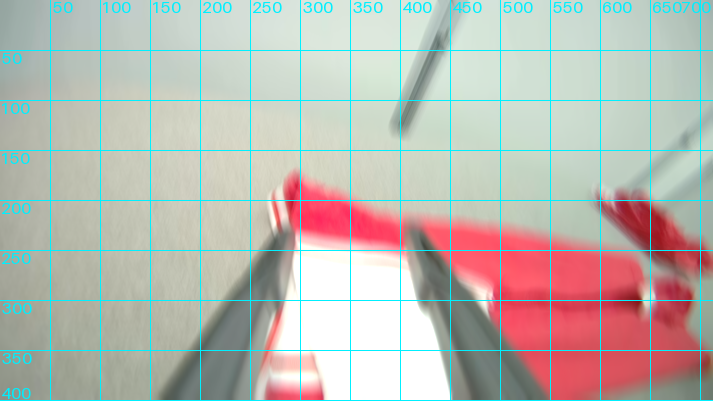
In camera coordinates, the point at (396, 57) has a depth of 652 mm.
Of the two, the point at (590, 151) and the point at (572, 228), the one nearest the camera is the point at (572, 228).
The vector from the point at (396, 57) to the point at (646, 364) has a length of 684 mm.
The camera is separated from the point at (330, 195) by 224 mm.
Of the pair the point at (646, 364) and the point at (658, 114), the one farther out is the point at (658, 114).
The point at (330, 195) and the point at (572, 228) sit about 352 mm from each other.
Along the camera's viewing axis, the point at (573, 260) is 281 mm out.
